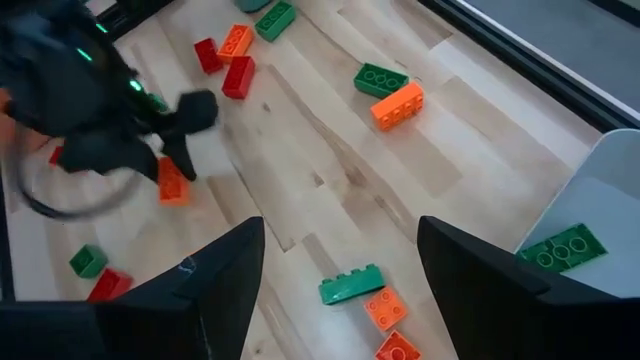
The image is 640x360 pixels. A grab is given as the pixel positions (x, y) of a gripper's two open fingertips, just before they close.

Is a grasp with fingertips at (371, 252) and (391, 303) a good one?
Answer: Yes

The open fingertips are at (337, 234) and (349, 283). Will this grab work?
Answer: No

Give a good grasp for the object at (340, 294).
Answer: [[346, 264], [361, 307]]

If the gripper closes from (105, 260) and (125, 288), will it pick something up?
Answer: No

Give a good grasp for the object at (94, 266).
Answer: [[72, 283], [115, 241]]

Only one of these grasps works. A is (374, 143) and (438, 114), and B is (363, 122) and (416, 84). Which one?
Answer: B

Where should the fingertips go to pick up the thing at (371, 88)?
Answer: [[363, 106], [414, 73]]

